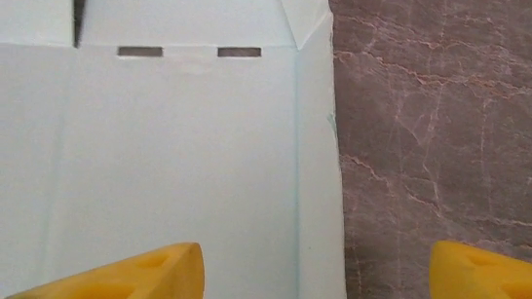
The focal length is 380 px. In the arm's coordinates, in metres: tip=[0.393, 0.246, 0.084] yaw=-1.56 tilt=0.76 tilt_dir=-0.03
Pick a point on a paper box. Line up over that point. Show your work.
Paper box: pixel (182, 125)
Spot straight below the gripper: (311, 251)
Gap right in the picture ≈ -0.055 m
Gap up in the picture ≈ 0.052 m
Picture right, in the arm's axes = (cos(yaw), sin(yaw)) = (cos(-1.56), sin(-1.56)) = (0.011, -1.000)
Picture up, in the arm's axes = (-sin(yaw), cos(yaw)) = (1.000, 0.011)
Move = gap right × picture right + gap up × picture up = -0.055 × (0.011, -1.000) + 0.052 × (1.000, 0.011) = (0.051, 0.056) m
New position = tip + move = (0.393, 0.246) + (0.051, 0.056) = (0.444, 0.302) m
Length of the move = √(0.051² + 0.056²) = 0.076 m
Lined up to begin with (within 0.02 m)? 0.076 ≥ 0.02, so no
